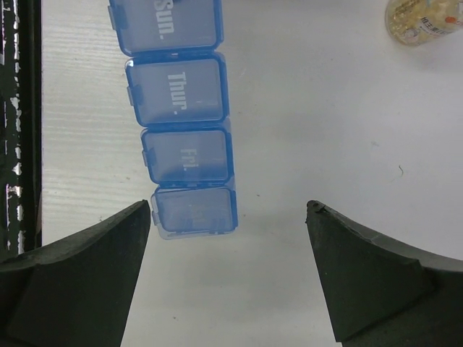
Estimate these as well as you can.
the blue pill organiser at (148, 25) depth along approach from the fingertips: 25 mm
the blue pill organiser at (148, 25) L-R distance from jaws: 28 mm left
